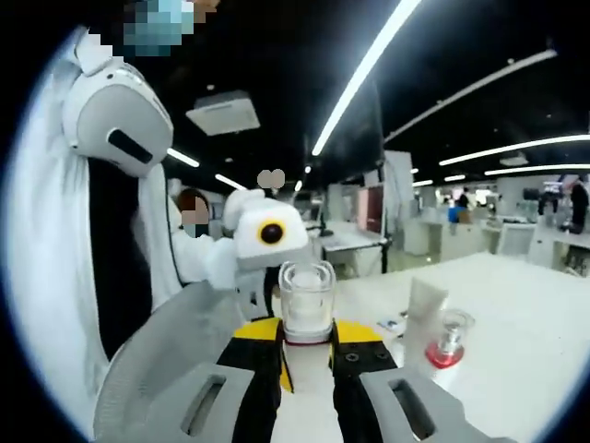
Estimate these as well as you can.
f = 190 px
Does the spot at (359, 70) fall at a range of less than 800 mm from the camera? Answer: No
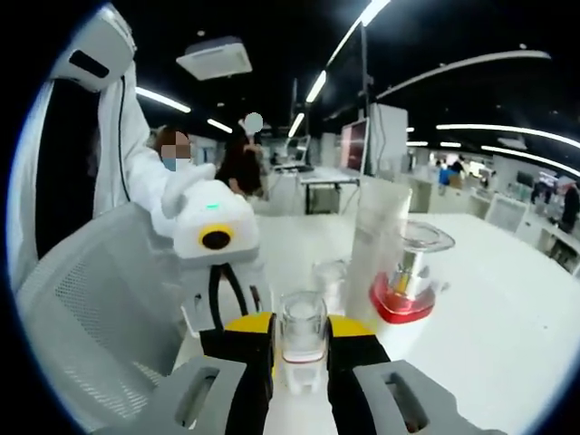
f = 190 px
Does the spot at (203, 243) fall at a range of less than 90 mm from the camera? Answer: No
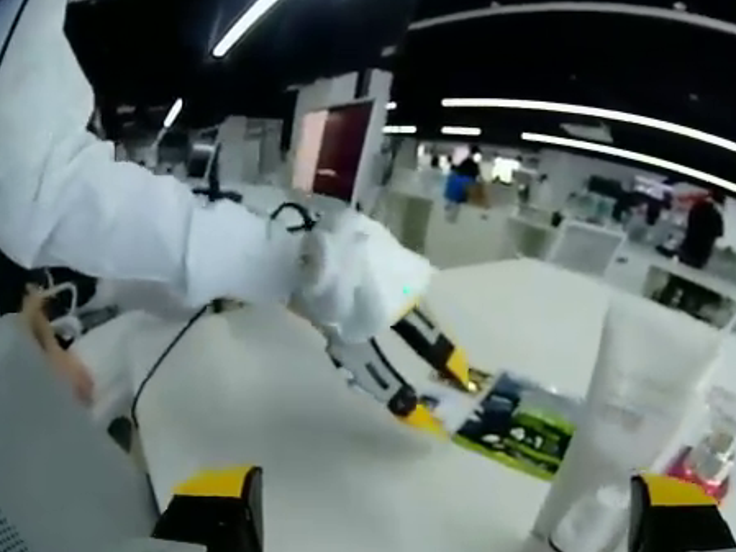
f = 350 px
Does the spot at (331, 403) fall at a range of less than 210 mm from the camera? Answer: No
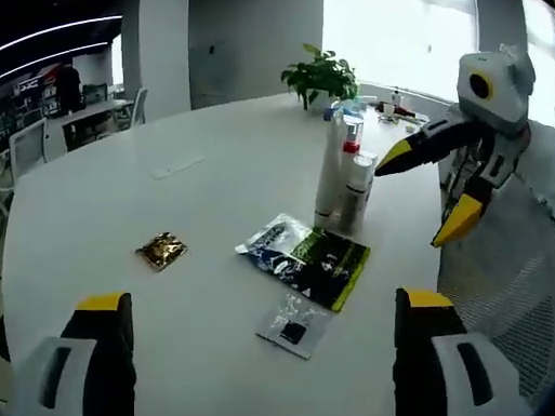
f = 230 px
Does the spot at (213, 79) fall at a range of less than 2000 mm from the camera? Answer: No
